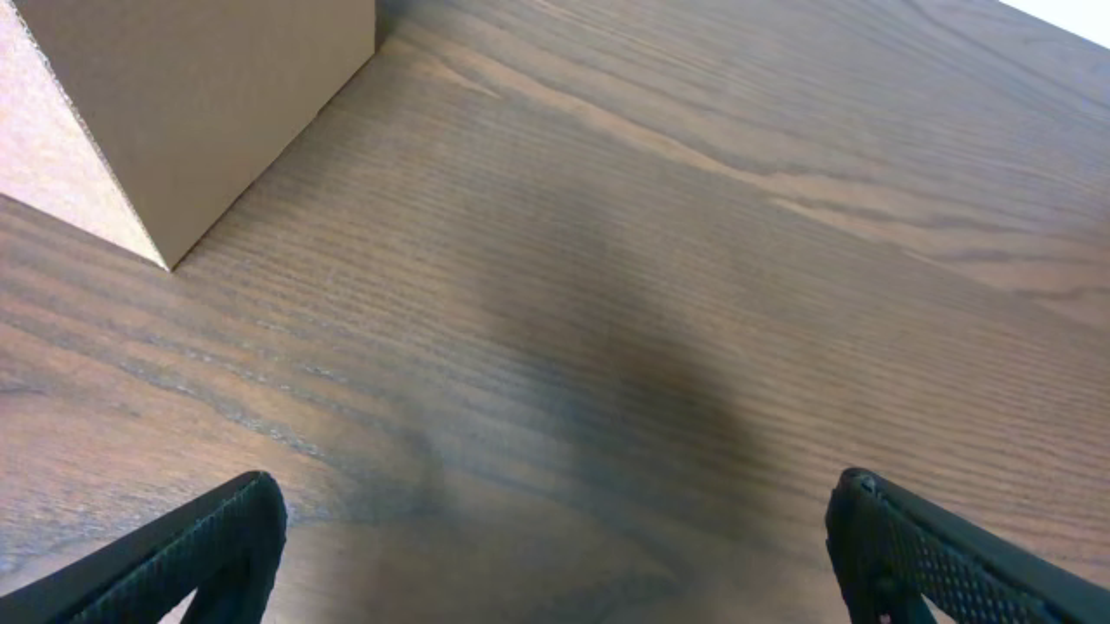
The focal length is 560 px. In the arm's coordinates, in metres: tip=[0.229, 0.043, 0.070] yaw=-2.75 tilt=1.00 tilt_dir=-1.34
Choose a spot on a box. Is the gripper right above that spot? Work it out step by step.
Box: pixel (163, 92)
Spot straight below the gripper: (479, 574)
Error right in the image ≈ -0.102 m
Error up in the image ≈ 0.108 m
Image right, in the arm's axes = (cos(yaw), sin(yaw)) = (cos(-2.75), sin(-2.75)) = (-0.924, -0.382)
Image up, in the arm's axes = (-sin(yaw), cos(yaw)) = (0.382, -0.924)
Move = error right · image right + error up · image up = -0.102 · (-0.924, -0.382) + 0.108 · (0.382, -0.924) = (0.136, -0.061) m
Goal = tip + move = (0.229, 0.043) + (0.136, -0.061) = (0.365, -0.018) m
Distance to move = √(0.136² + (-0.061)²) = 0.149 m
Lined up (within 0.02 m)? 0.149 ≥ 0.02, so no
